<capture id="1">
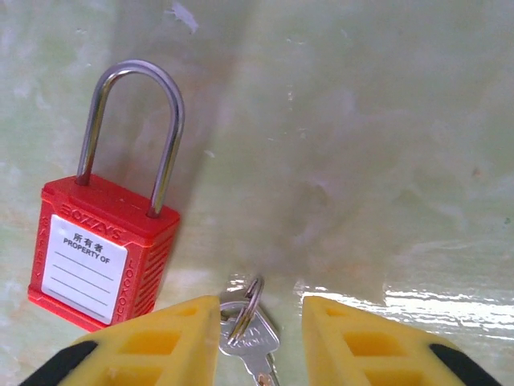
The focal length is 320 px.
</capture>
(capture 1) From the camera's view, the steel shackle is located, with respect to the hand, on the left.
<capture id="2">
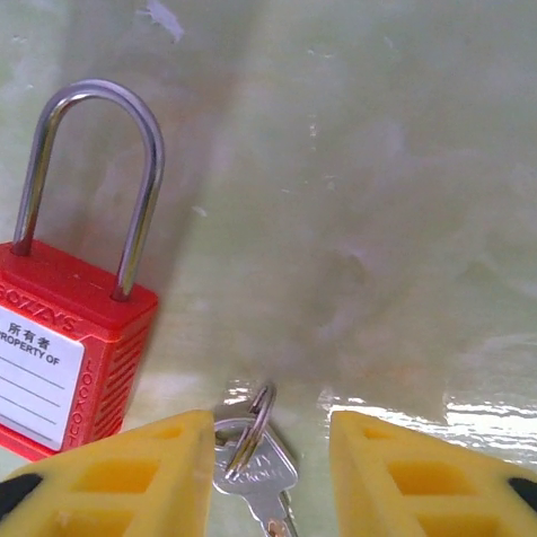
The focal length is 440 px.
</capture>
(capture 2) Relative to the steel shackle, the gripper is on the right.
